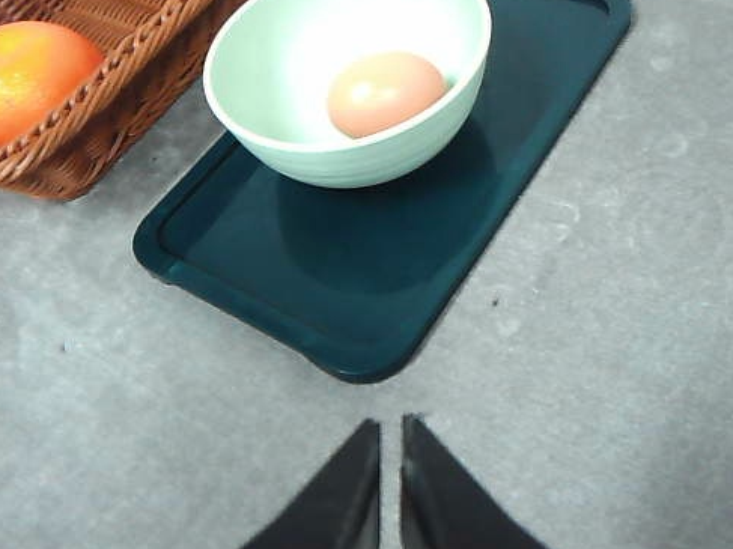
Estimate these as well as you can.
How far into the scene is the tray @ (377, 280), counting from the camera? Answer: approximately 307mm
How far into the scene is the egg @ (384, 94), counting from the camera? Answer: approximately 310mm
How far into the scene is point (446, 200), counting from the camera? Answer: approximately 324mm
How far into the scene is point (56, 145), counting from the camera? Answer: approximately 325mm
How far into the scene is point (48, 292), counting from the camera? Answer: approximately 351mm
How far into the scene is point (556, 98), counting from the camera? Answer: approximately 339mm
